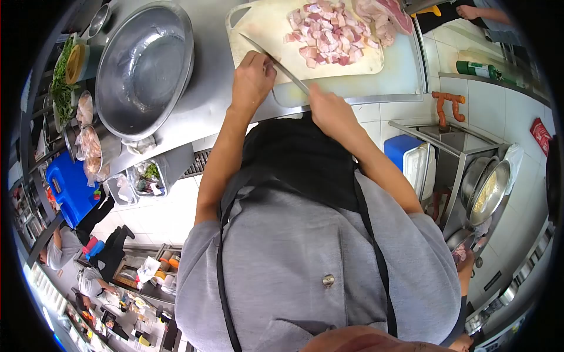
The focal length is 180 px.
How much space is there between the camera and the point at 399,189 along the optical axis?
0.925ft

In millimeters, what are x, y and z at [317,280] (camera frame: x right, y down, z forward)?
(30, 96, 152)

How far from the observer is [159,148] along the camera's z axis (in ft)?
1.52

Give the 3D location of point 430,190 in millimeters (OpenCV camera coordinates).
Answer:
(1135, 82, 1078)

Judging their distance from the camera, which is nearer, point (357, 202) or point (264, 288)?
point (264, 288)

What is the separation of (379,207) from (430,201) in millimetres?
1858

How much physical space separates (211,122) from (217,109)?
0.04 metres

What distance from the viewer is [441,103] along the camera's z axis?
3.320 ft

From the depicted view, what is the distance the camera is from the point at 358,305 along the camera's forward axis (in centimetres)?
12.9

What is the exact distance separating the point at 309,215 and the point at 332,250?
51 millimetres

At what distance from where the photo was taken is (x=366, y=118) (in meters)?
1.22

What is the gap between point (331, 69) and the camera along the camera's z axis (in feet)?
1.11

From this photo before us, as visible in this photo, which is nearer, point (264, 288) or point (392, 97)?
point (264, 288)

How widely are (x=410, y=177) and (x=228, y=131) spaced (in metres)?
1.24

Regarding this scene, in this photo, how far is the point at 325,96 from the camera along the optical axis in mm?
301

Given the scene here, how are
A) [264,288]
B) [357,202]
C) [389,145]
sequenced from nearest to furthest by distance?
1. [264,288]
2. [357,202]
3. [389,145]

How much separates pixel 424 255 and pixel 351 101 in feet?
1.24

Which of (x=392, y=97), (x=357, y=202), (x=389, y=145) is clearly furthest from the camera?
(x=389, y=145)

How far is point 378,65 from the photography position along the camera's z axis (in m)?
0.33

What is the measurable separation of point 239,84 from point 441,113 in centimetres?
170.2

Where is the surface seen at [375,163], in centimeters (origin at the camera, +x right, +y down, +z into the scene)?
(16.1, -3.1, 29.4)

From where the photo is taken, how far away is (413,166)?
101.1 centimetres
